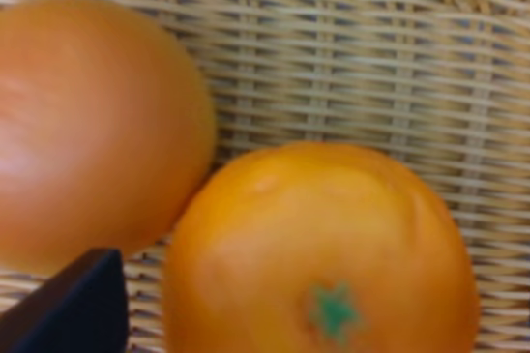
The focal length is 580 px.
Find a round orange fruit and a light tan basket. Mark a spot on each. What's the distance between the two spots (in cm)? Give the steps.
Round orange fruit: at (312, 247), depth ~ 13.0 cm
Light tan basket: at (430, 26), depth ~ 19.2 cm
Offset across the image ~ 7.1 cm
Depth offset = 19.2 - 13.0 = 6.2 cm
Distance = sqrt(offset across the image**2 + depth offset**2) = sqrt(7.1**2 + 6.2**2) = 9.4 cm
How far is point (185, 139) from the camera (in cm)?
14.3
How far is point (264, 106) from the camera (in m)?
0.185
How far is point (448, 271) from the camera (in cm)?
13.4
